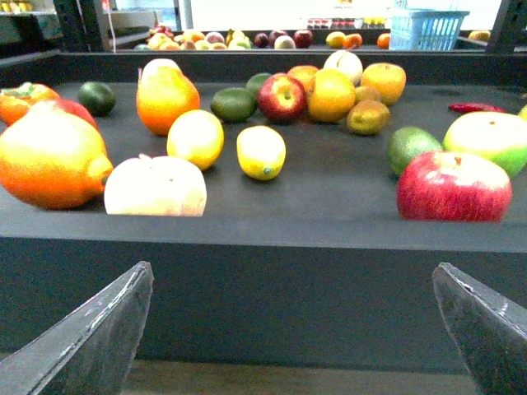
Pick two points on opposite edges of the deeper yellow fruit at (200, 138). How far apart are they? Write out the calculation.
Real span ~ 6.4 cm
Edge pixels: (172, 125), (222, 148)
Span in pixels = sqrt((222 - 172)**2 + (148 - 125)**2) = 55 px
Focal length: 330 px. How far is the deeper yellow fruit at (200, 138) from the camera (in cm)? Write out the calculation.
Depth = focal length * real span / span in pixels = 330 * 6.4 / 55 = 38.4 cm
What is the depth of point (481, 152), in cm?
33.2
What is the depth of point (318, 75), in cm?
54.1
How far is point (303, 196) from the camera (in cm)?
35.2
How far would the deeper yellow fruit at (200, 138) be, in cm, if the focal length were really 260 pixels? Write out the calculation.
Depth = focal length * real span / span in pixels = 260 * 6.4 / 55 = 30.3 cm
